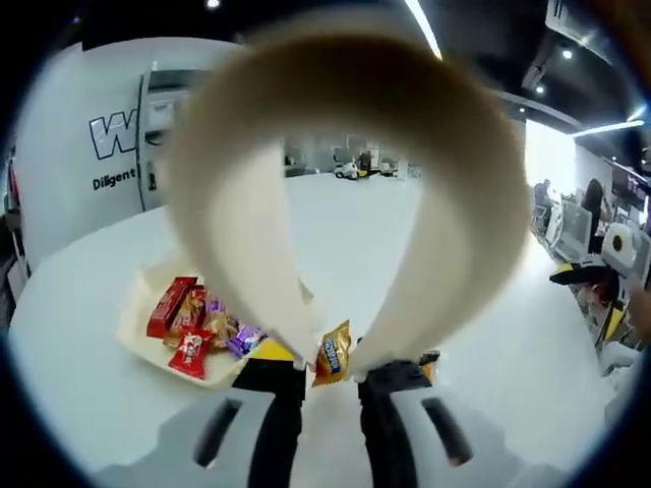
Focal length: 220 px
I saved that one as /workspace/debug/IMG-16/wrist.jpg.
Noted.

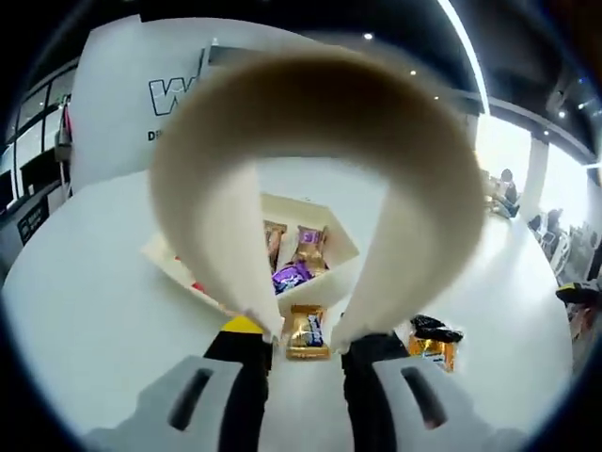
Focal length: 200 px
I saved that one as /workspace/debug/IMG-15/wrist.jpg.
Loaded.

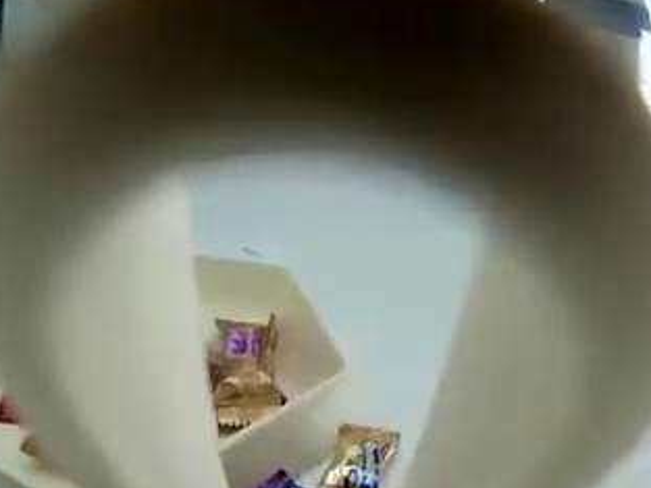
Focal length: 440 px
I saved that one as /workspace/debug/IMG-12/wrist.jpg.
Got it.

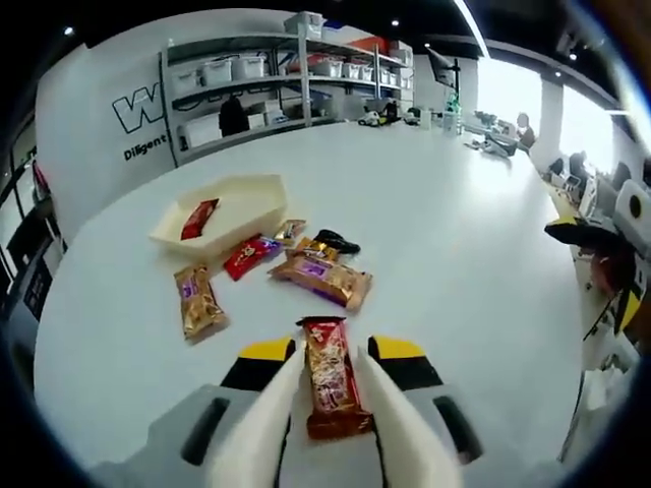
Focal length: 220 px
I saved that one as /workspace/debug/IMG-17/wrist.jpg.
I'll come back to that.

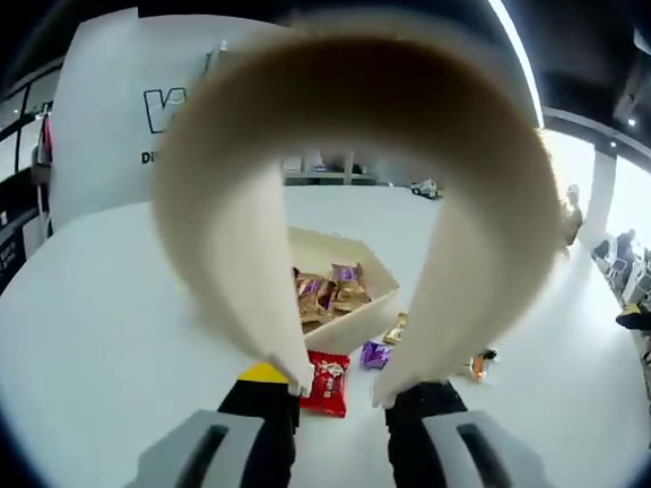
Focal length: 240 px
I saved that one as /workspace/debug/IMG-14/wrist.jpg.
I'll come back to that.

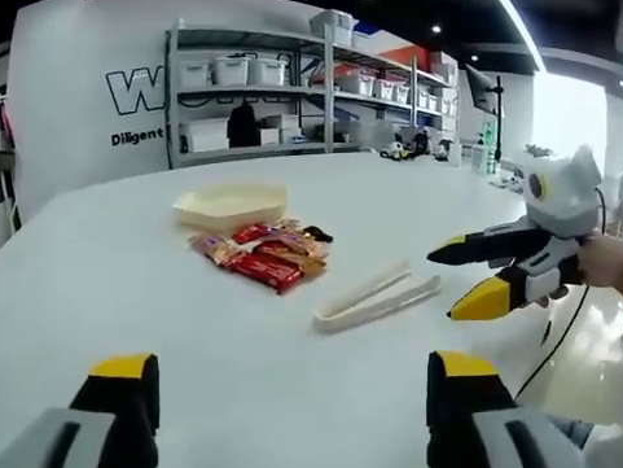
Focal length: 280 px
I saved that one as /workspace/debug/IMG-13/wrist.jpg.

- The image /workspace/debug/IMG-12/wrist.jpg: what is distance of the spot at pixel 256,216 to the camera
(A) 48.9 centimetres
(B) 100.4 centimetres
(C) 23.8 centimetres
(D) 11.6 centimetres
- (A)
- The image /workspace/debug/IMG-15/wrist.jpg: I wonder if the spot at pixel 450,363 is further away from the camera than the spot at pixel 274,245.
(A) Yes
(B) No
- (B)
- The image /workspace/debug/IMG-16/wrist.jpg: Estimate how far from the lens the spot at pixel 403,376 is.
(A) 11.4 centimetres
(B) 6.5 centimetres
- (B)
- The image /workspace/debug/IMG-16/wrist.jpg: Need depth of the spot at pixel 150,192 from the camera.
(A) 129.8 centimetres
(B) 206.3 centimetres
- (A)
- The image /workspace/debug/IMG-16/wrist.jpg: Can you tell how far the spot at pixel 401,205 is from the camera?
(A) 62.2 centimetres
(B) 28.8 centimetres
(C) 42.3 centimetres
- (A)
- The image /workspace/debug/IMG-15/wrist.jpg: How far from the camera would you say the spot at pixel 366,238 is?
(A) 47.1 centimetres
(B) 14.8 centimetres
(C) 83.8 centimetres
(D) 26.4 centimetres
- (D)
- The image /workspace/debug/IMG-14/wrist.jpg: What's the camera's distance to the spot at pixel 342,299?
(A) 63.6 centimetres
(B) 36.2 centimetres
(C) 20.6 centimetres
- (C)
